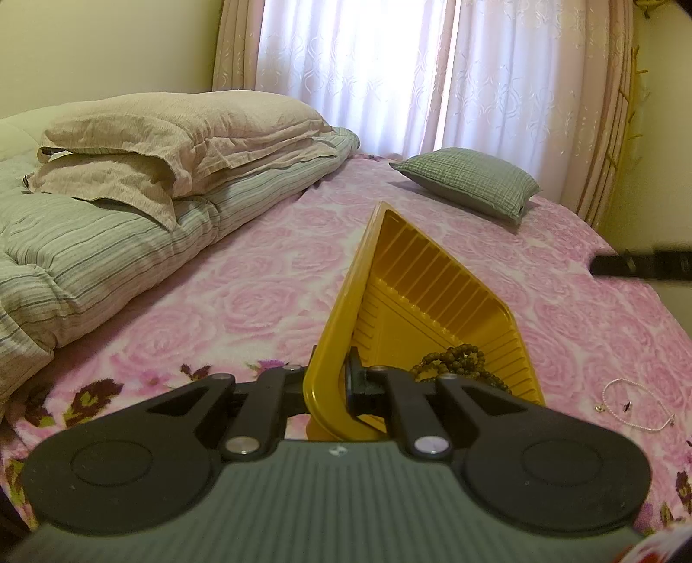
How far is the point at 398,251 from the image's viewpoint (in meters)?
0.335

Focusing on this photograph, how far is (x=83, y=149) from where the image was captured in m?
0.388

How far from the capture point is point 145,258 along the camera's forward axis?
31.2 centimetres

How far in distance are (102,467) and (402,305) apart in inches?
12.51

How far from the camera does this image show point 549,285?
52.5 centimetres

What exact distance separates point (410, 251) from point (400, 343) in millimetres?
102

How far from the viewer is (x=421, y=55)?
1.505m

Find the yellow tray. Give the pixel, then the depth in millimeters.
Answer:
(437, 303), 350 millimeters

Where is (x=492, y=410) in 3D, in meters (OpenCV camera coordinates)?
(0.040, 0.036, 0.072)

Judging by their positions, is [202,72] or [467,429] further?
[202,72]

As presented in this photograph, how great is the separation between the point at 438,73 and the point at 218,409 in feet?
6.424

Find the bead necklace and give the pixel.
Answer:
[456, 366]

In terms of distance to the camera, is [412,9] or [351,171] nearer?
[351,171]

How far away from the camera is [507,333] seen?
313 millimetres

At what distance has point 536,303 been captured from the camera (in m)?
0.459

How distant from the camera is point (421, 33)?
144.0 cm

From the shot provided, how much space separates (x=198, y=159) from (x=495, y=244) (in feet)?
2.072

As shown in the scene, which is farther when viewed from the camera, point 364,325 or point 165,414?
point 364,325

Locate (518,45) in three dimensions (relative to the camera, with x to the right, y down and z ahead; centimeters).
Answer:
(106.6, -134.0, 131.3)
